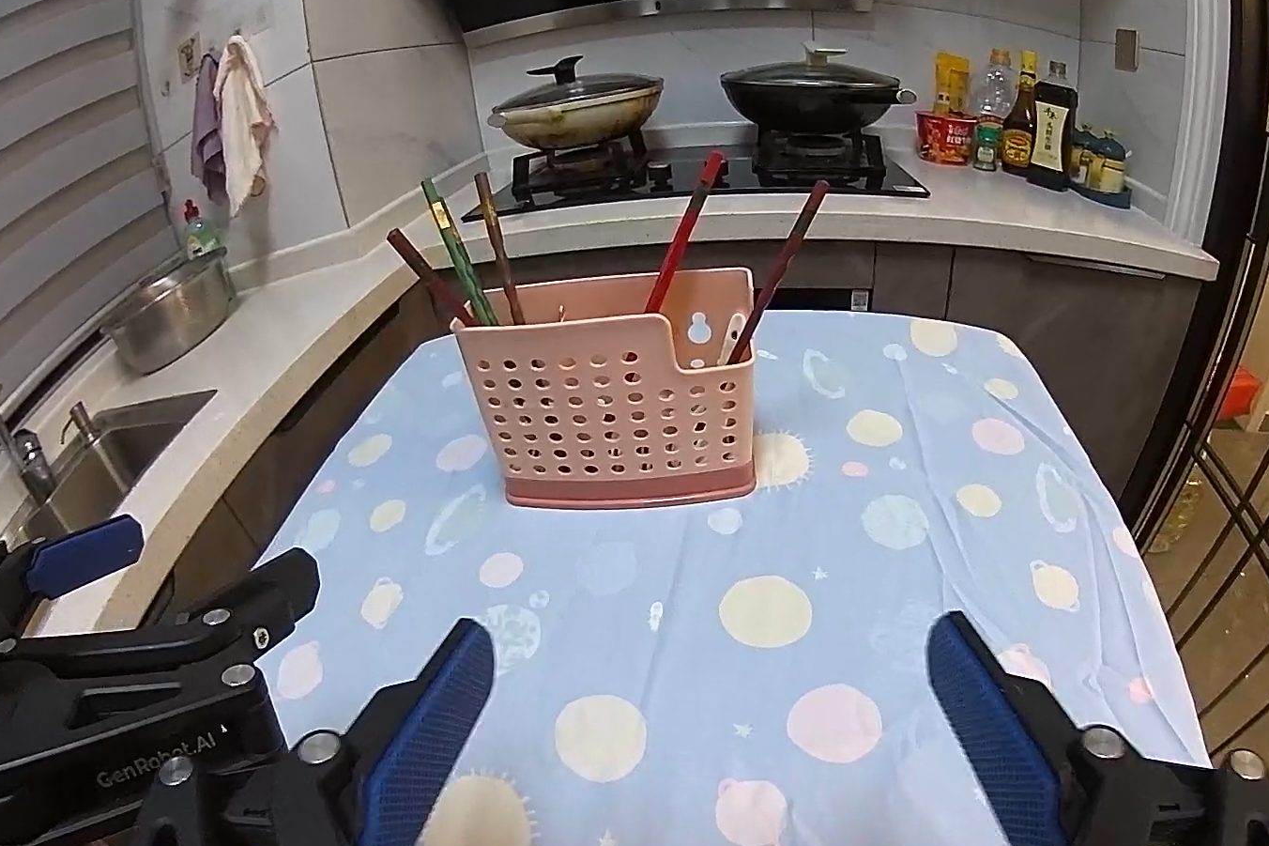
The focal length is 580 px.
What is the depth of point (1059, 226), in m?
0.72
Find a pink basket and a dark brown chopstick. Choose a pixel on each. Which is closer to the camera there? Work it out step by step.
Pink basket: at (607, 407), depth ≈ 35.6 cm
Dark brown chopstick: at (446, 296), depth ≈ 30.4 cm
Depths: 30.4 < 35.6
Closer to the camera: dark brown chopstick
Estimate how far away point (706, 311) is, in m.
0.38
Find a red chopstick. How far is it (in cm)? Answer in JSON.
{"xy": [717, 161], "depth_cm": 31.5}
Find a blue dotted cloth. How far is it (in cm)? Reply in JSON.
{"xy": [711, 822], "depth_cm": 24.2}
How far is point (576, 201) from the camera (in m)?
0.84
